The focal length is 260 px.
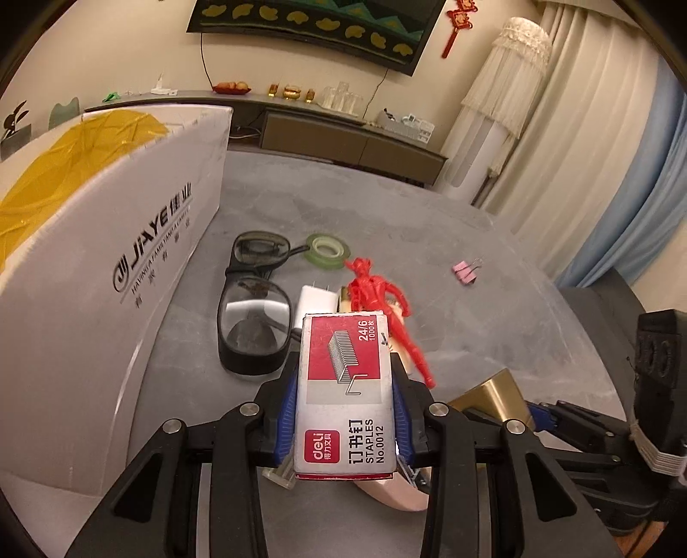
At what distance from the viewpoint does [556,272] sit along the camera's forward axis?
1.320 metres

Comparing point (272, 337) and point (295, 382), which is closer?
point (295, 382)

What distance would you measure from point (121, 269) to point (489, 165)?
2.036 metres

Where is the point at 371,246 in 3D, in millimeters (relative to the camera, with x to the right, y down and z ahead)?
(35, -55, 319)

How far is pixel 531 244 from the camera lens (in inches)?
57.60

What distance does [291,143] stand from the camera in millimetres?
1244

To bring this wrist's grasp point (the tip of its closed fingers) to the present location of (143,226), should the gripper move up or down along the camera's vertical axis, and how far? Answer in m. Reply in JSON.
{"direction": "up", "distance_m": 0.069}

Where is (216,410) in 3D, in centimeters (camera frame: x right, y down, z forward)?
(-7.9, 7.4, 13.8)

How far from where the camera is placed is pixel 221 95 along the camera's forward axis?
1.008 meters

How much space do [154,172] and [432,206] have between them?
505 mm

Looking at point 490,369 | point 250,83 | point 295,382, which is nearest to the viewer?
point 295,382

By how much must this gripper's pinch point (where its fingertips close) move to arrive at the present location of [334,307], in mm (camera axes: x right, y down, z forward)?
(-6, -22, 70)

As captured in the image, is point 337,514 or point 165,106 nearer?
point 337,514

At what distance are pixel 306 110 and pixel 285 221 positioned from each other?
1218 mm

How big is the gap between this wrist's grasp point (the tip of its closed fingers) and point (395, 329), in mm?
69

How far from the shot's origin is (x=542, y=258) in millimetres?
1398

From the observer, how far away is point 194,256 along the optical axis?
0.217 m

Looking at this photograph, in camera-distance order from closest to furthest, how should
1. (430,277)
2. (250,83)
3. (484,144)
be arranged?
(430,277), (250,83), (484,144)

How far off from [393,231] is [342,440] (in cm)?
32.2

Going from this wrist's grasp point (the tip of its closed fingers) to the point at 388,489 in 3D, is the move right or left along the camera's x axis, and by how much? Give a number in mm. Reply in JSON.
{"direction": "right", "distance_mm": 25}

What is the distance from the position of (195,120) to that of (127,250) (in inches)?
4.04

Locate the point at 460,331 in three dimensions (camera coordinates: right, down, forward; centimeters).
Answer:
(12.5, 4.4, 26.1)

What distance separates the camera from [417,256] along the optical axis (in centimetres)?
33.8

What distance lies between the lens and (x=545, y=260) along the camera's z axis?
4.541 ft

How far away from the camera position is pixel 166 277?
15.7cm

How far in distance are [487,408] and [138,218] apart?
0.216 meters
